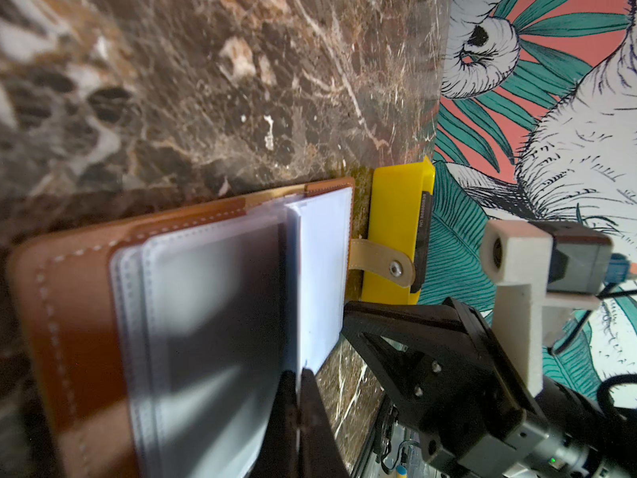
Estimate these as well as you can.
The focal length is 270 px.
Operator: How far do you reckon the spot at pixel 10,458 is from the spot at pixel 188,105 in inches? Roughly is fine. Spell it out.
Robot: Three inches.
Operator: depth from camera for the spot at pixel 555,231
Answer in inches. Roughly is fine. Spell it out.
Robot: Six inches.
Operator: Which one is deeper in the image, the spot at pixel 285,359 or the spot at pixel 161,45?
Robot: The spot at pixel 285,359.
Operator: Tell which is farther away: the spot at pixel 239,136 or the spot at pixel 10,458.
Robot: The spot at pixel 239,136.
